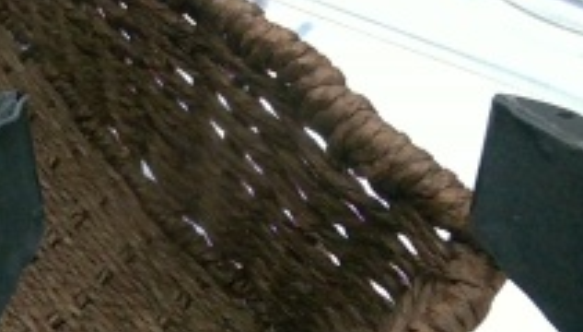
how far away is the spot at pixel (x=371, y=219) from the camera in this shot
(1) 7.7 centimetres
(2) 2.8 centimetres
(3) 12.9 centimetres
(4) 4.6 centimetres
(3) 12.9 centimetres
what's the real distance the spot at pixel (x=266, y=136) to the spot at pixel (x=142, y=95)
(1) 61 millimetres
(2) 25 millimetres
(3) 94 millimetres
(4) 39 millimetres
(1) 61 millimetres
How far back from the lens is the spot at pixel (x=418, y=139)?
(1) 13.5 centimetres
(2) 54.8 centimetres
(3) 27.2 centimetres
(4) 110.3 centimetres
(3) 27.2 centimetres
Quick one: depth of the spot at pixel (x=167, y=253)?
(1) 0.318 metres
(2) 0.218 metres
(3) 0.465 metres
(2) 0.218 metres
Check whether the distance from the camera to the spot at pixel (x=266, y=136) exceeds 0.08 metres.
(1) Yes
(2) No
(1) Yes
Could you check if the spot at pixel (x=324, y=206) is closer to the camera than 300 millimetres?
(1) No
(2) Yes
(2) Yes
